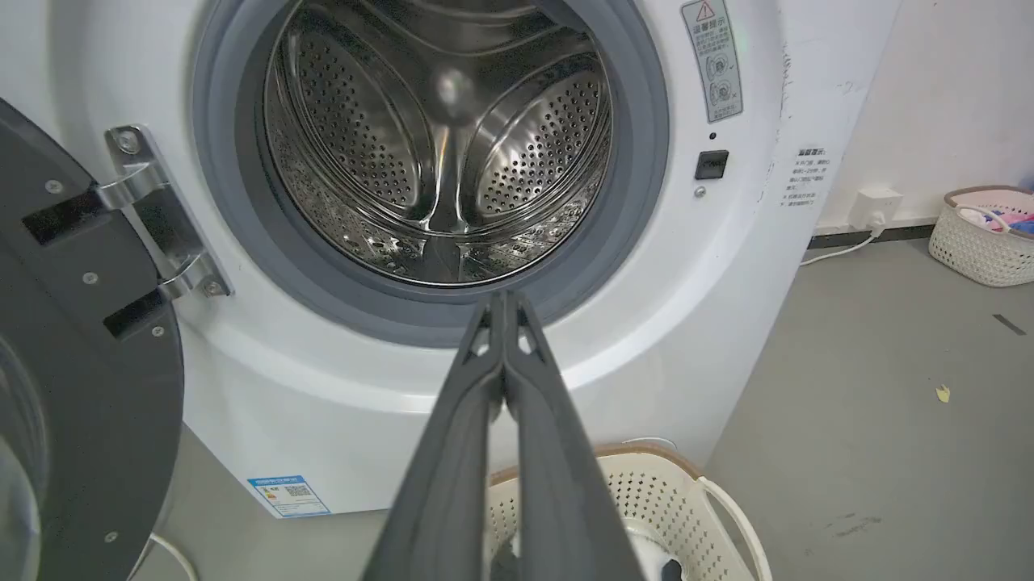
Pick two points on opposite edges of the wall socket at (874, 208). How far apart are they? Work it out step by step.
True size ~ 10.8 cm
Edge pixels: (865, 230), (884, 187)
Size in pixels = sqrt((884 - 865)**2 + (230 - 187)**2) = 47 px
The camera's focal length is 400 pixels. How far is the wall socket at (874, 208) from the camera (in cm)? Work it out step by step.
Depth = focal length * true size / size in pixels = 400 * 10.8 / 47 = 91.9 cm
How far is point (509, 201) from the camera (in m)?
0.716
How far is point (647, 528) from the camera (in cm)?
51.7
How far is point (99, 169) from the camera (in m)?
0.257
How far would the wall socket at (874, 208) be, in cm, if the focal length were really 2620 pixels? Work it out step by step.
Depth = focal length * true size / size in pixels = 2620 * 10.8 / 47 = 602.0 cm
